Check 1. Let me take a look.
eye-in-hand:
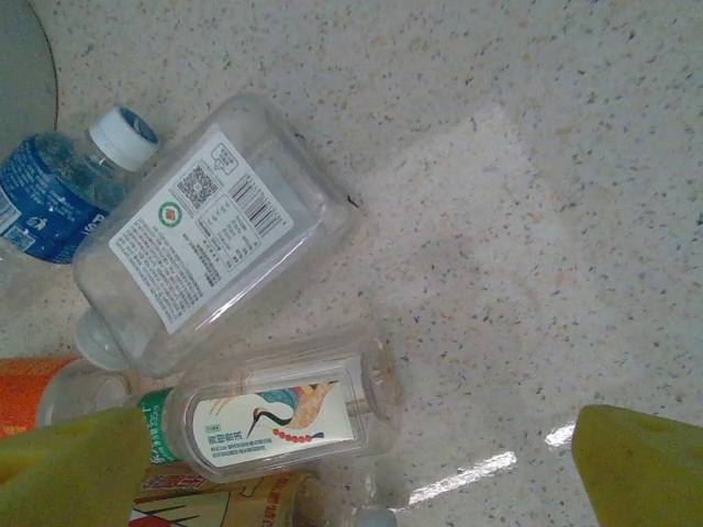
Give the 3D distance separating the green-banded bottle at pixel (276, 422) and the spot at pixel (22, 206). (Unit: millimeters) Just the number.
170
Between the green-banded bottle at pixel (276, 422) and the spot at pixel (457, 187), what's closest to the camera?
green-banded bottle at pixel (276, 422)
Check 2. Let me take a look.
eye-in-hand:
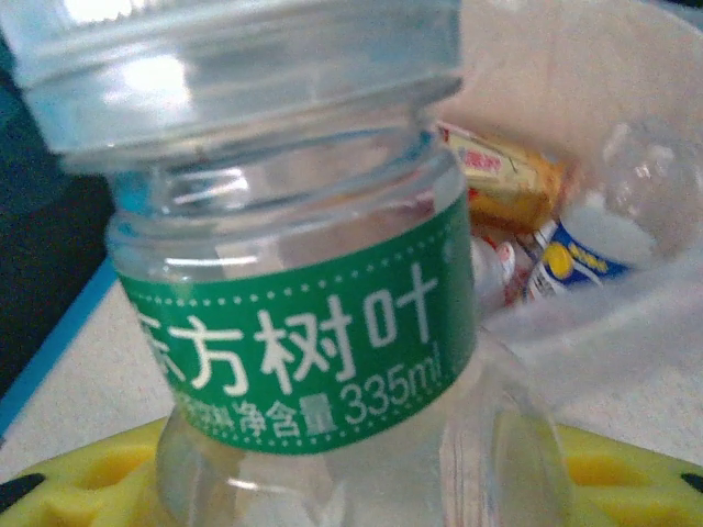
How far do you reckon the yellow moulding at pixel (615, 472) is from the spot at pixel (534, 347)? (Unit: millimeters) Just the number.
110
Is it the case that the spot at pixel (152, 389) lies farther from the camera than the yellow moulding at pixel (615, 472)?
Yes.
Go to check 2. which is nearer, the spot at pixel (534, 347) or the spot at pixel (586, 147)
spot at pixel (534, 347)
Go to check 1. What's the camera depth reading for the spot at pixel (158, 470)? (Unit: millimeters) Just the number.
237
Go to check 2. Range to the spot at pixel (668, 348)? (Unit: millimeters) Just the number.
169
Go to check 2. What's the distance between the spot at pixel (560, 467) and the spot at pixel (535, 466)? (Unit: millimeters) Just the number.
4
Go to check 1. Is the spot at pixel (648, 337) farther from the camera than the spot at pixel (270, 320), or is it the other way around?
spot at pixel (270, 320)
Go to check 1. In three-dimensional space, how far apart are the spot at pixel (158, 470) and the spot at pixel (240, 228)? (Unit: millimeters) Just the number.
146
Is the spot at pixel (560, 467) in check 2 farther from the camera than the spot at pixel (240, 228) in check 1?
No.
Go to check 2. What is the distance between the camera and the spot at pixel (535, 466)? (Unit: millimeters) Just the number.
65
